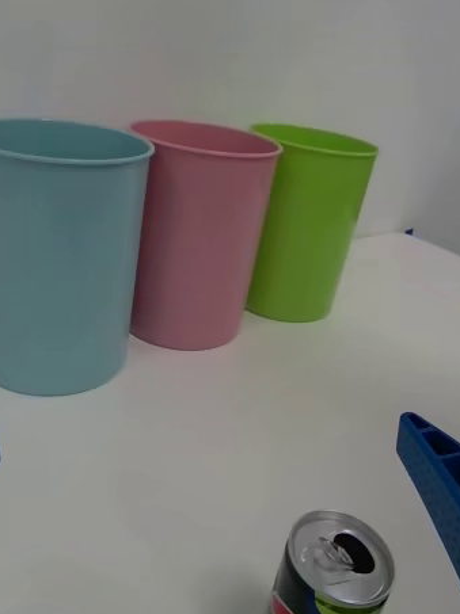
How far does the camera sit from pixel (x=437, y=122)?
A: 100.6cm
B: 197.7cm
A
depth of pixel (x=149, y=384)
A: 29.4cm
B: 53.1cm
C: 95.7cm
B
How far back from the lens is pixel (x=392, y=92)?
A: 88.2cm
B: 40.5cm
A
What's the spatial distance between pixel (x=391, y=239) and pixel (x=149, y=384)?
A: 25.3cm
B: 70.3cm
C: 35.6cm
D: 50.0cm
B
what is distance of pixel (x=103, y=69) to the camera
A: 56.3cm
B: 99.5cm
A
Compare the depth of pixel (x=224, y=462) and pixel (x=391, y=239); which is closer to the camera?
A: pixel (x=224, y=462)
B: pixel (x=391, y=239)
A
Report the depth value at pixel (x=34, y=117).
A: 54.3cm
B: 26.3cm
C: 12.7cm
A
